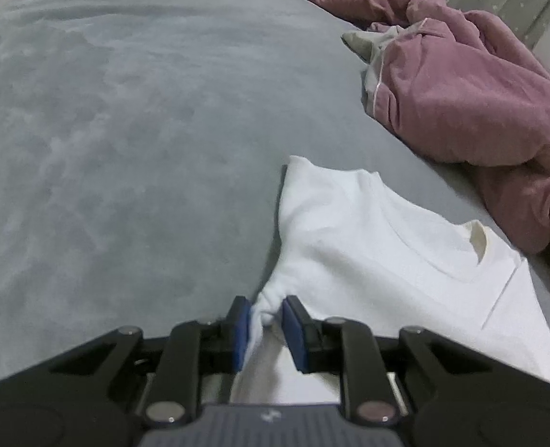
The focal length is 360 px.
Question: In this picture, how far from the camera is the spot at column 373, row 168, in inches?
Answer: About 13.2 inches

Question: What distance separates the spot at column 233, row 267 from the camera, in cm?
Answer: About 19.5 centimeters

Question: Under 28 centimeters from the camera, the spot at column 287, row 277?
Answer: Yes

